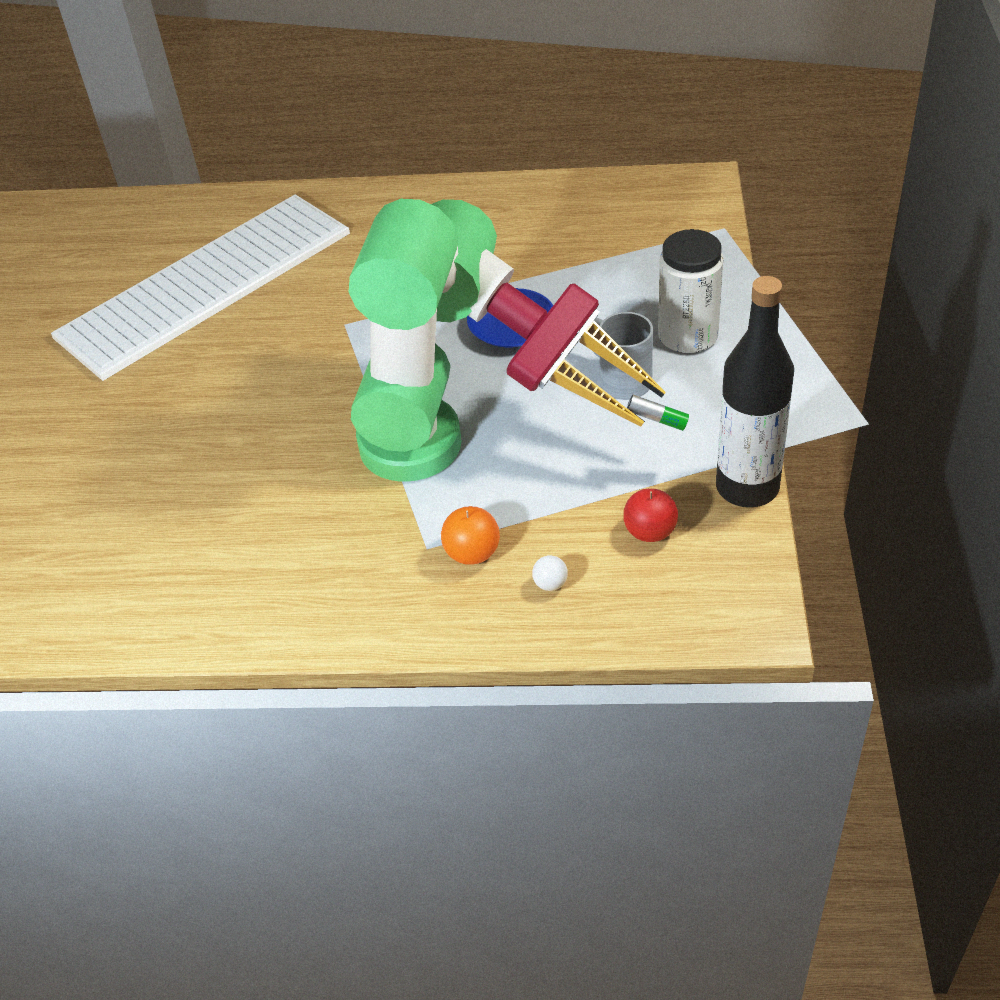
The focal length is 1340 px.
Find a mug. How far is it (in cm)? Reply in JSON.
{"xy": [637, 347], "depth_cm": 165.3}
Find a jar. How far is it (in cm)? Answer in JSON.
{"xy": [690, 290], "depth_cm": 168.2}
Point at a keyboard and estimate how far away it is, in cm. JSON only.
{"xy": [198, 286], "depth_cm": 191.3}
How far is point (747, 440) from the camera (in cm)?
149.8
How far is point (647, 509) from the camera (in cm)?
151.4
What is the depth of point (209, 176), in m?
3.622
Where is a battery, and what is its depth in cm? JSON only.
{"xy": [658, 412], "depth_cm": 154.6}
